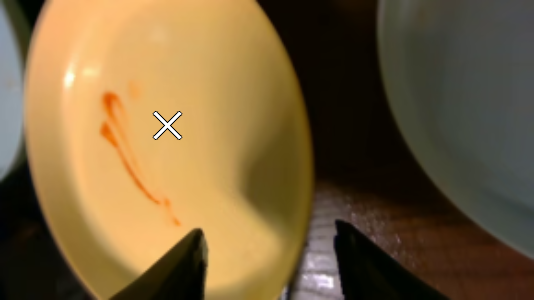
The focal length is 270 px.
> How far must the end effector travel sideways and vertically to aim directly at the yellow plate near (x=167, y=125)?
Left 0.051 m / up 0.024 m
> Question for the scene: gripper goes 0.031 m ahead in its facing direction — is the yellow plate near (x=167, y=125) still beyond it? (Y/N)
Y
